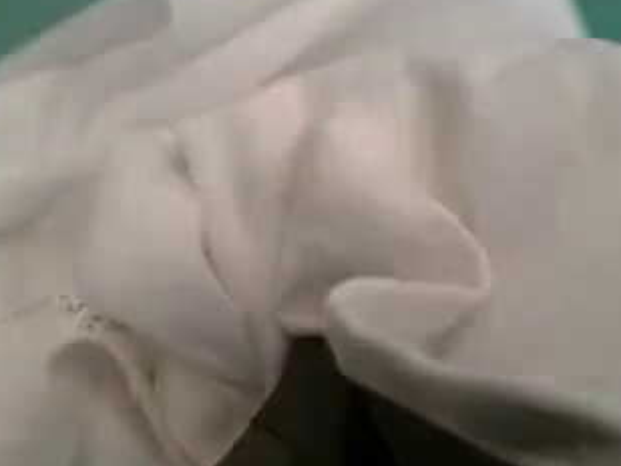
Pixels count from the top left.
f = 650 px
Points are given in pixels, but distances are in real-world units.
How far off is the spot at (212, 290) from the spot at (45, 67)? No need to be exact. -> 7 cm
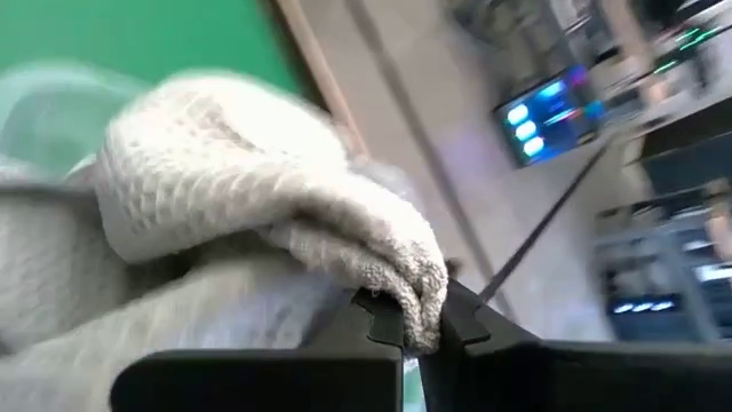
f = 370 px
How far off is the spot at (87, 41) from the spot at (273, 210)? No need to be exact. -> 35 cm
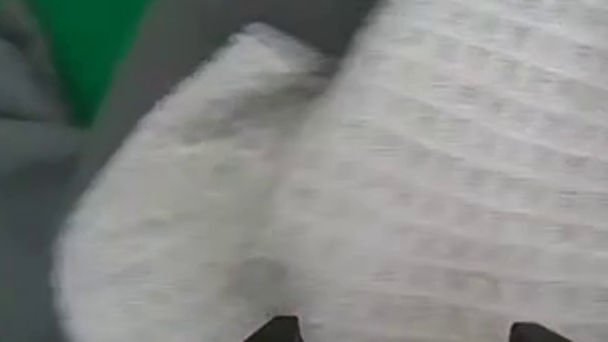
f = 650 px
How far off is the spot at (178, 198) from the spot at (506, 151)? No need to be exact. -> 8 cm
